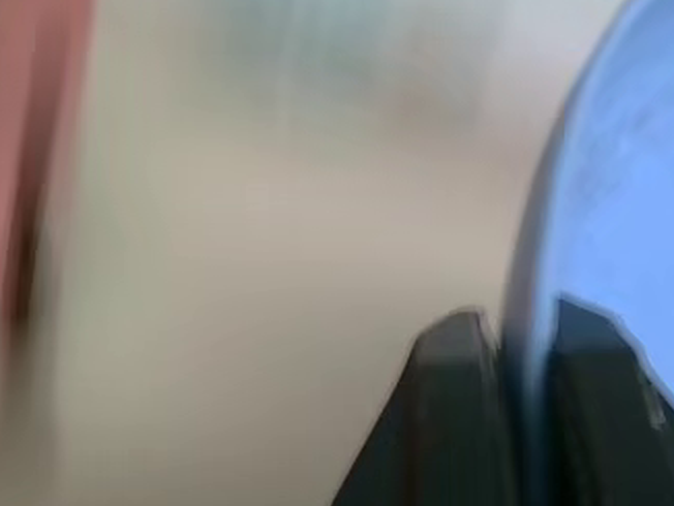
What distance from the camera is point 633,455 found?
0.07 metres

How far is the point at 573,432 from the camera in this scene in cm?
6.8

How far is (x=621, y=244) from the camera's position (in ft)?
0.42

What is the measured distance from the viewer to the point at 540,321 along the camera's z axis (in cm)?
7.8

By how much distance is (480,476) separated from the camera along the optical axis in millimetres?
64

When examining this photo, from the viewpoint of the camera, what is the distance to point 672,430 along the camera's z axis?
0.07 m

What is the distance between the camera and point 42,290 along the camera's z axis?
0.23 m

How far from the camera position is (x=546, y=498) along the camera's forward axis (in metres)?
0.07

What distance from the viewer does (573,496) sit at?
2.59 inches
